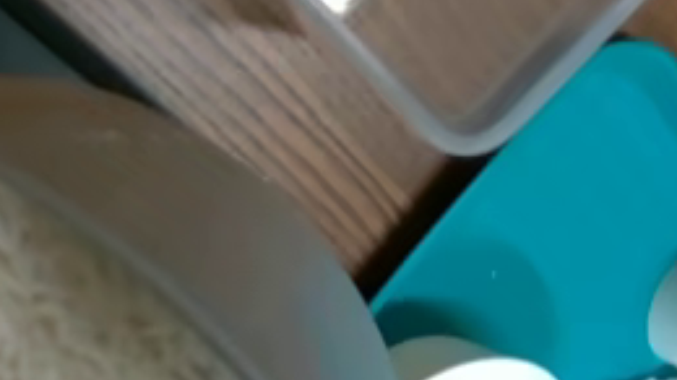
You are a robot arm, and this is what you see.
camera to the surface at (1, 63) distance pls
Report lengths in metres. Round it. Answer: Depth: 0.26 metres.
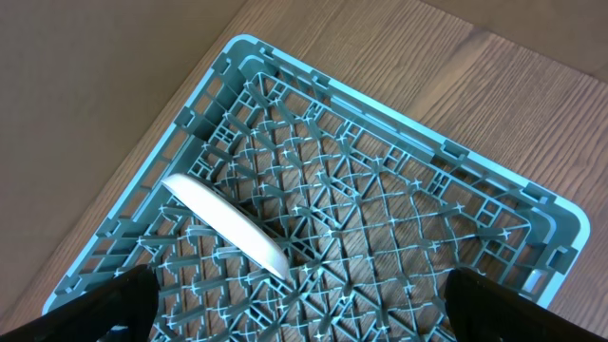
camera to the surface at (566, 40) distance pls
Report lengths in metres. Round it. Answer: Depth: 0.40 metres.
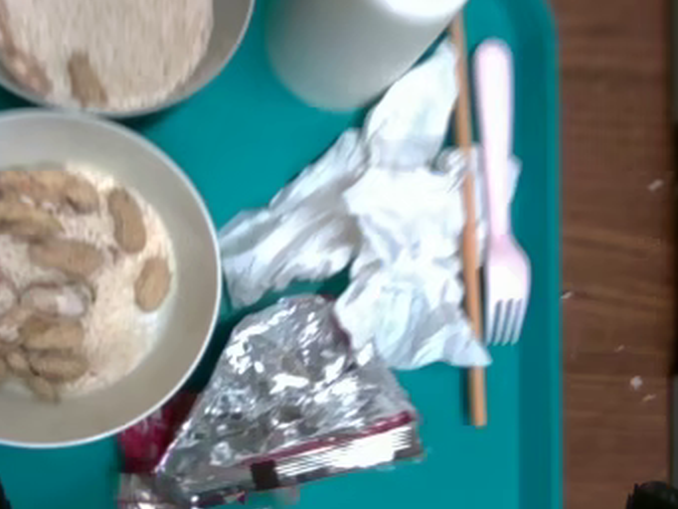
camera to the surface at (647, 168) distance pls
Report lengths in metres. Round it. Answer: Depth: 0.39 metres.
